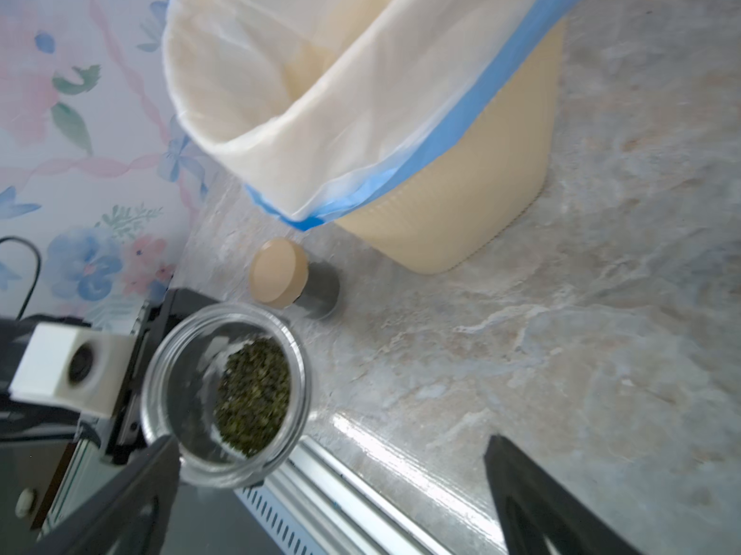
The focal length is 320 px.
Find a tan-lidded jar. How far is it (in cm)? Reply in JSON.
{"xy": [292, 278], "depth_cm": 37.3}
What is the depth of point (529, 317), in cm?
32.9
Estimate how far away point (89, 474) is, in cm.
69.8
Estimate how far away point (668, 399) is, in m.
0.262
